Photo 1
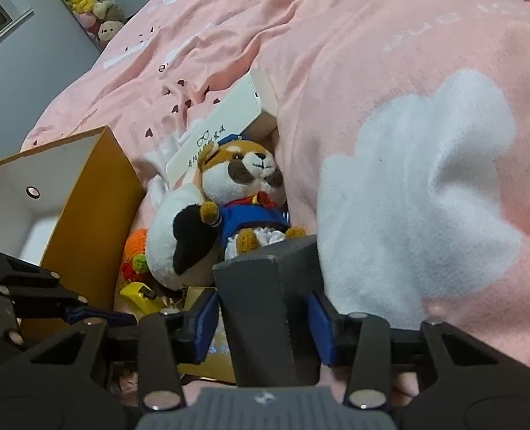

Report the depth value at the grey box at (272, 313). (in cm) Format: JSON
{"result_cm": 11.6}

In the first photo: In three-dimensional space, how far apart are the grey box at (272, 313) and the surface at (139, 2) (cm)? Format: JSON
{"result_cm": 173.2}

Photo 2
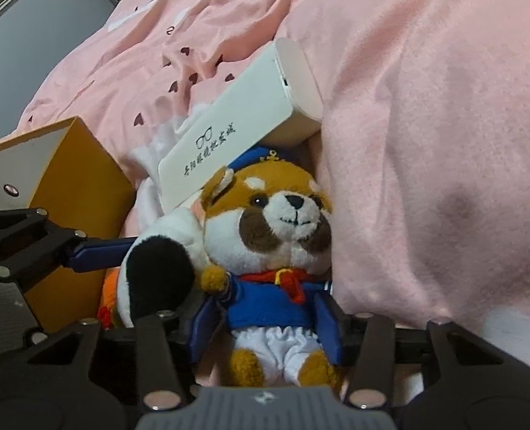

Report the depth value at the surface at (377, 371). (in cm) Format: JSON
{"result_cm": 6.4}

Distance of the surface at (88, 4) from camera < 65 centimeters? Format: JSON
{"result": false}

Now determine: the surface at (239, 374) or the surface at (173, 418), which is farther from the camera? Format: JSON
{"result": "surface at (239, 374)"}

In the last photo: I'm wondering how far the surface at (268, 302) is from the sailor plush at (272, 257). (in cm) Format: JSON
{"result_cm": 1.6}

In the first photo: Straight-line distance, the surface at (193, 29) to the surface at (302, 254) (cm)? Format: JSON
{"result_cm": 53.7}

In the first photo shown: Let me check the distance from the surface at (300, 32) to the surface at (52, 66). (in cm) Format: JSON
{"result_cm": 148.6}

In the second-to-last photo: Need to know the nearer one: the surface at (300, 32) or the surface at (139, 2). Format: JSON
{"result": "surface at (300, 32)"}

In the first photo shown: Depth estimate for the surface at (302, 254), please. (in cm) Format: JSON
{"result_cm": 13.1}

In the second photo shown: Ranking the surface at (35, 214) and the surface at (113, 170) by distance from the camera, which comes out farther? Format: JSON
{"result": "surface at (113, 170)"}

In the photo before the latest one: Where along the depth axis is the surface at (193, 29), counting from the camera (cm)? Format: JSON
{"result_cm": 52.4}

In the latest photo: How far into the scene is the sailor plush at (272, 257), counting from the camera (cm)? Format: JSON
{"result_cm": 12.0}

